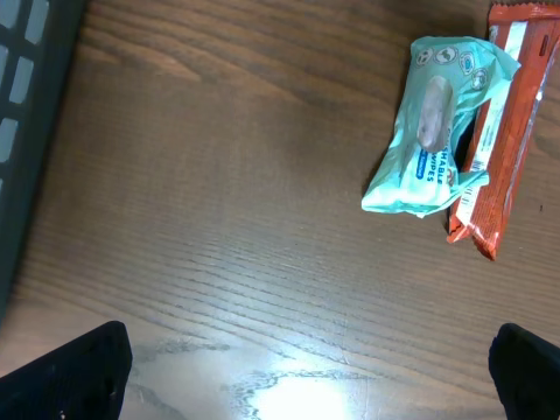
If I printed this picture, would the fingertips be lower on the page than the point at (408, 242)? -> yes
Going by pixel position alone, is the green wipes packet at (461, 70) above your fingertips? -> yes
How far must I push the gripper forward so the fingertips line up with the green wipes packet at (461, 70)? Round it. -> 17 cm
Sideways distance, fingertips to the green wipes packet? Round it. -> 9 cm right
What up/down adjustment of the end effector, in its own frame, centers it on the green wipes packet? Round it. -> 5 cm up
